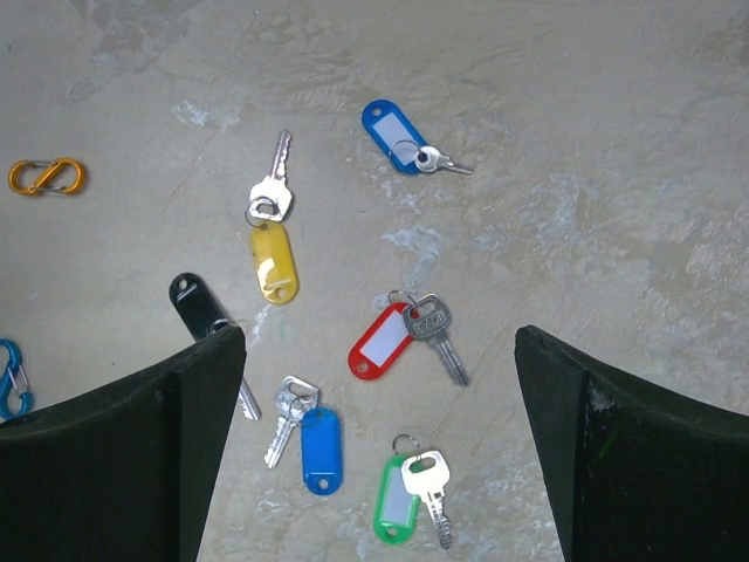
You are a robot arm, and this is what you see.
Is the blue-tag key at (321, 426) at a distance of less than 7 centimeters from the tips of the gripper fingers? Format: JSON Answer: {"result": false}
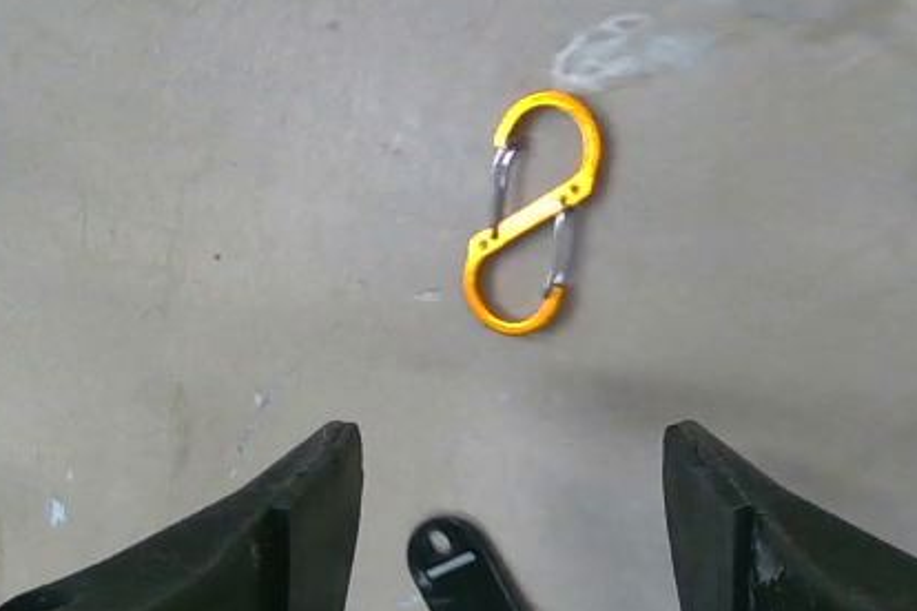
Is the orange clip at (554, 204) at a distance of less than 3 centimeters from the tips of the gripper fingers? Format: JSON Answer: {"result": false}
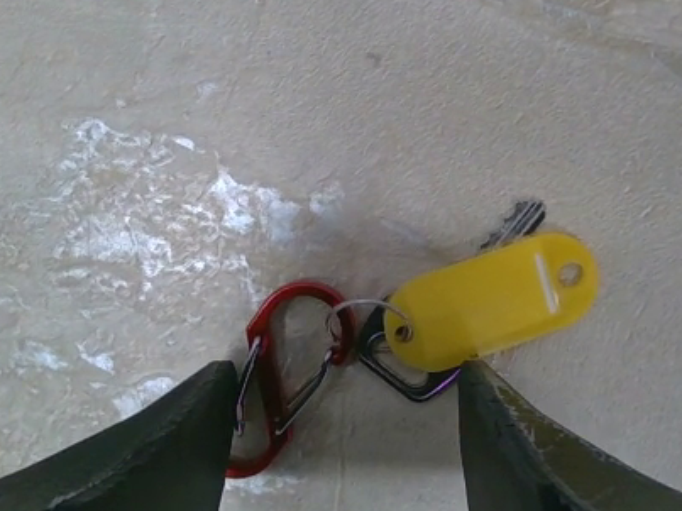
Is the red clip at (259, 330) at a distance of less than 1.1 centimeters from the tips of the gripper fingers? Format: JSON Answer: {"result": false}
